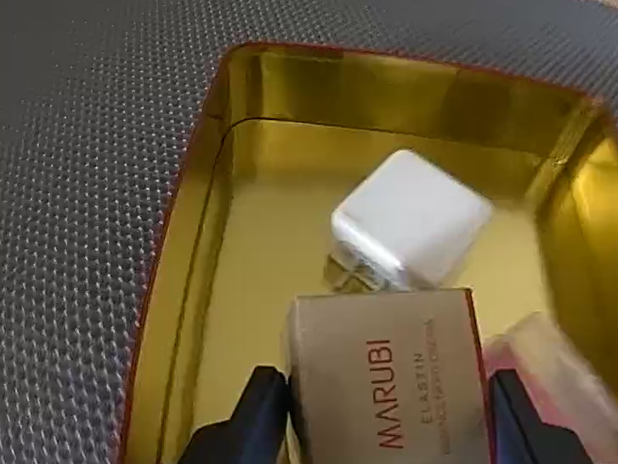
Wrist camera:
1. Looking at the picture, what's the actual width of the white charger cube near (411, 217), in meters? Roughly is fine.
0.05
2. Is the beige MARUBI carton near (383, 399) or the open gold tin near (596, 198) the nearer one?
beige MARUBI carton
